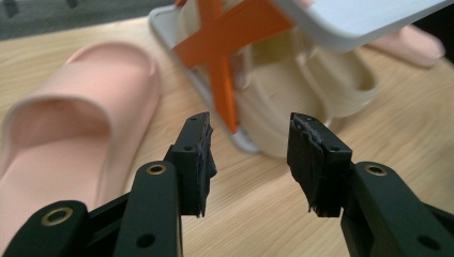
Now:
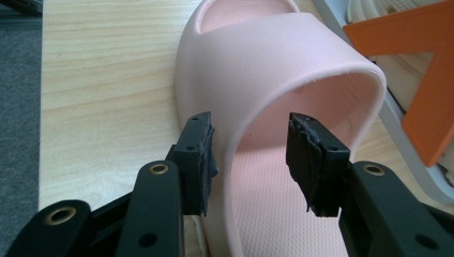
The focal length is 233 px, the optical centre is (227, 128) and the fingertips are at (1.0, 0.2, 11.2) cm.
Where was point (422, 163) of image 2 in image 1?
[231, 131]
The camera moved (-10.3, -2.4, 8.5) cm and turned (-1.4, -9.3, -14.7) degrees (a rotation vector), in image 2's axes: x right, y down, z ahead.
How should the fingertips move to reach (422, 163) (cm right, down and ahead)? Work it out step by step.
Match in image 1: (231, 131)
Lens distortion: small
Without the rotation = (231, 131) rotated by (1.4, 9.3, 14.7) degrees = (269, 131)
Parallax in x = 269 - 422 = -153 px
Pixels from centre = 269 - 227 = 42 px
Depth = (focal length * move right - pixels from centre * move ahead) / parallax = (233 * (-10.3) - 42 * 8.5) / (-153) = (-2399.9 - 357) / (-153) = -2756.9 / (-153) = 18.0 cm
Right of the camera: about 15.3 cm
Down from the camera: about 2.7 cm
From the fingertips = (right, down, depth) - fingertips = (15.3, 2.7, 18.0) - (1.0, 0.2, 11.2) = (14.3, 2.5, 6.8) cm
Would closing now pinch that exact spot? no
